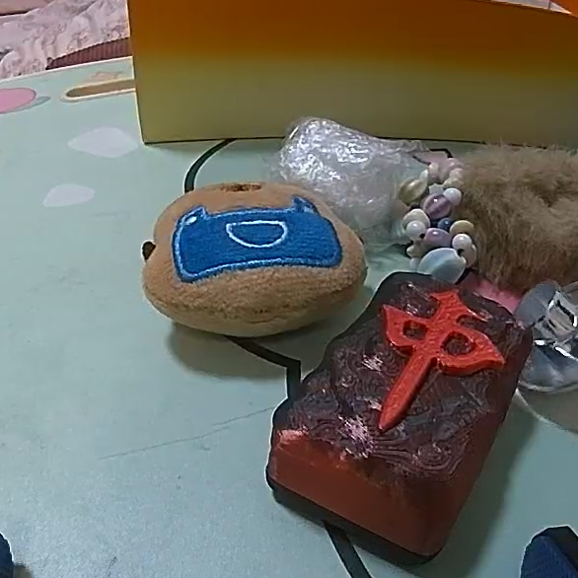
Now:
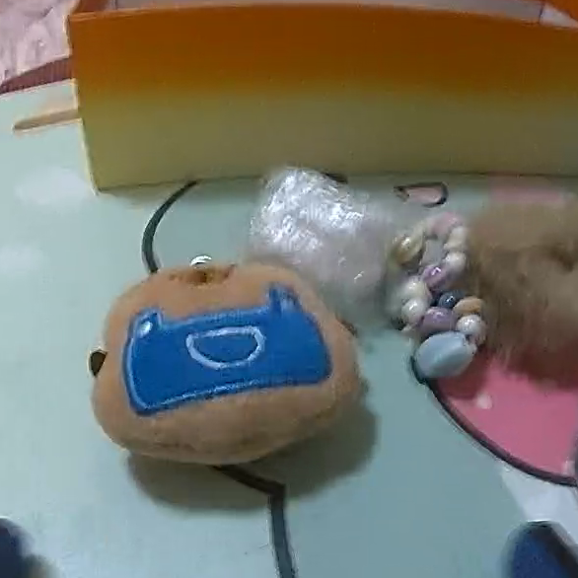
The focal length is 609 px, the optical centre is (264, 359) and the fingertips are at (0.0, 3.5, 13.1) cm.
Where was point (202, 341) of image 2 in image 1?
[238, 228]
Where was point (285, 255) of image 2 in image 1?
[308, 184]
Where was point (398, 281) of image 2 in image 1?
[403, 213]
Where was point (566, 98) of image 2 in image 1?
[561, 75]
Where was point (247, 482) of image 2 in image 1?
[269, 358]
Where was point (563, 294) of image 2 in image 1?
[543, 220]
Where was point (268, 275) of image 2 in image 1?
[293, 190]
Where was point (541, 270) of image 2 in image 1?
[523, 200]
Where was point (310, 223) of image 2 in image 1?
[329, 159]
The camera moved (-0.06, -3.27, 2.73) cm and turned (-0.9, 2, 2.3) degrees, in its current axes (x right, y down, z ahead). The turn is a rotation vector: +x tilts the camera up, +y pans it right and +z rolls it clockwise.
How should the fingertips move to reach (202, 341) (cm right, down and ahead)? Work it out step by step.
Match in image 1: (238, 228)
Lens distortion: small
Without the rotation = (238, 228) rotated by (0.9, -2, -2.3) degrees = (211, 219)
Shift in y = 219 − 341 = -122 px
Pixels from centre = 219 − 359 = -140 px
Depth = (focal length × move down − pixels from centre × move ahead) ÷ shift = (609 × (-3.27) − (-140) × 2.73) ÷ (-122) = (-1991.43 − (-382.2)) ÷ (-122) = -1609.23 ÷ (-122) = 13.2 cm
Right of the camera = (x − centre x) × depth ÷ focal length = (202 − 264) × 13.2 ÷ 609 = -1.3 cm
Down from the camera = (y − centre y) × depth ÷ focal length = (341 − 359) × 13.2 ÷ 609 = -0.4 cm
Offset = (right, down, depth) − fingertips = (-1.3, -0.4, 13.2) − (0.0, 3.5, 13.1) = (-1.3, -3.9, 0.1) cm
Between the fingers? no
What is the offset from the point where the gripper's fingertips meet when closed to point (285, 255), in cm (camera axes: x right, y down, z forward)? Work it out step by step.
Match in image 1: (308, 184)
Lens distortion: too large to triangulate
Depth by eye ≈ 16.3 cm
Right of the camera = (x − centre x) × depth ÷ focal length = (285 − 264) × 16.3 ÷ 609 = 0.6 cm
Down from the camera = (y − centre y) × depth ÷ focal length = (255 − 359) × 16.3 ÷ 609 = -2.8 cm
Offset = (right, down, depth) − fingertips = (0.6, -2.8, 16.3) − (0.0, 3.5, 13.1) = (0.6, -6.3, 3.2) cm
Between the fingers? no
